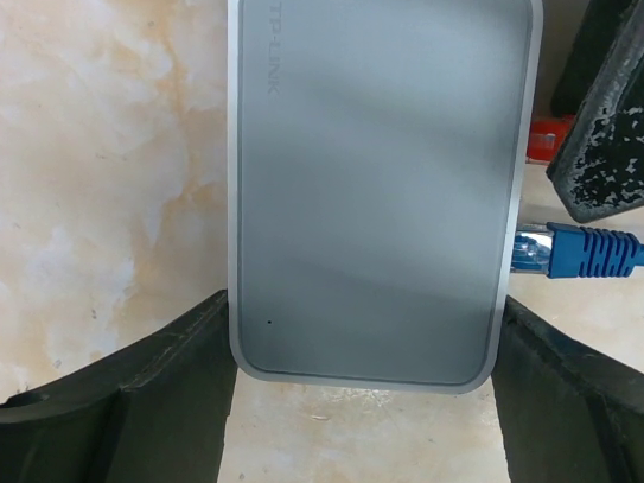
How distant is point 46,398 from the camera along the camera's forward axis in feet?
0.255

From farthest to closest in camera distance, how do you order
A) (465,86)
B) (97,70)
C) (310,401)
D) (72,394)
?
1. (310,401)
2. (97,70)
3. (465,86)
4. (72,394)

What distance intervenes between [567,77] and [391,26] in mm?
49

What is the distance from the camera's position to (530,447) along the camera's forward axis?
0.339ft

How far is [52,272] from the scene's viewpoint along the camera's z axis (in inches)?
6.30

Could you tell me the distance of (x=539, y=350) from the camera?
0.326 feet

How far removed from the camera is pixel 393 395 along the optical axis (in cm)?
15.9

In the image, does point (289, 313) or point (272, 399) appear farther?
point (272, 399)

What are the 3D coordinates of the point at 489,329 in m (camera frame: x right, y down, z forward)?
(0.042, 0.022, 0.125)

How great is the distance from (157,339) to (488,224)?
0.078 m

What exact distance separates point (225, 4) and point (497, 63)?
0.072m

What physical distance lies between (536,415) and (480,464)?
0.241 feet

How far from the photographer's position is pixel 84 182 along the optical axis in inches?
5.96

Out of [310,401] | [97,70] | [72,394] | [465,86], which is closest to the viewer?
[72,394]

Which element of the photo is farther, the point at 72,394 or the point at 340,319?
the point at 340,319

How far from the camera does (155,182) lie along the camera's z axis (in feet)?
0.490

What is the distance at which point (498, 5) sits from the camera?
10.8 cm

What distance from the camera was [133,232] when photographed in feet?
0.505

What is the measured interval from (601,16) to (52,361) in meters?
0.183

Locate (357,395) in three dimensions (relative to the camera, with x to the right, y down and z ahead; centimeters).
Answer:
(1.1, 4.8, 16.1)

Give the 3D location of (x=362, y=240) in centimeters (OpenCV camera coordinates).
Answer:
(1.0, 0.0, 12.3)

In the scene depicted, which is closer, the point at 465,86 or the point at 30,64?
the point at 465,86

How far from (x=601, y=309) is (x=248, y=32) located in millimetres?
123
